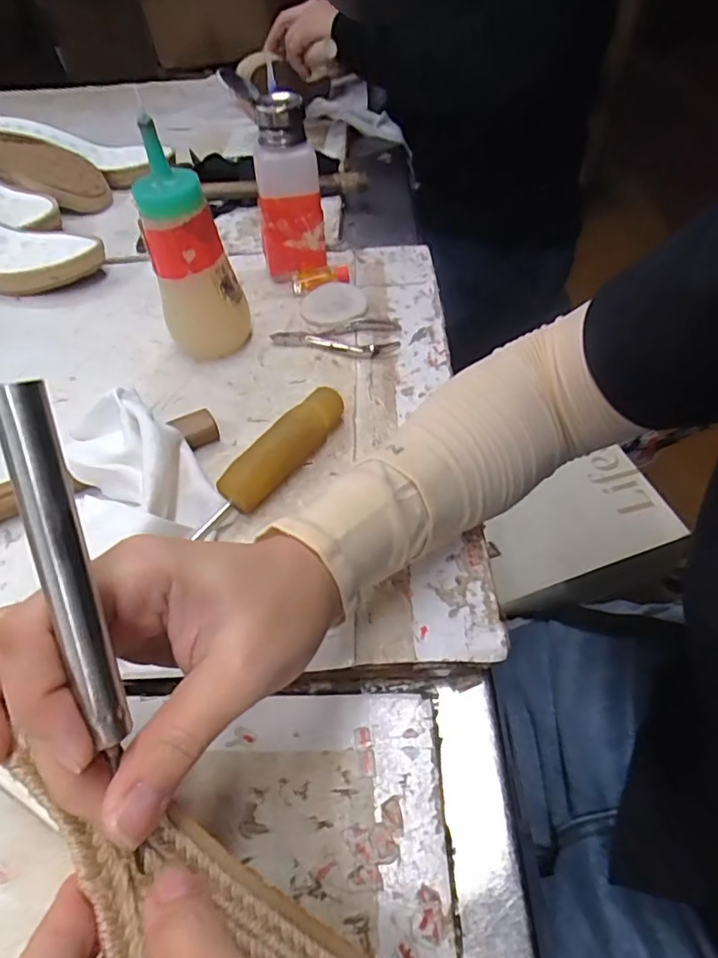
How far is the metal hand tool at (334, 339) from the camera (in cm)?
45.2
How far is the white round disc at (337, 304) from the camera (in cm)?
48.4
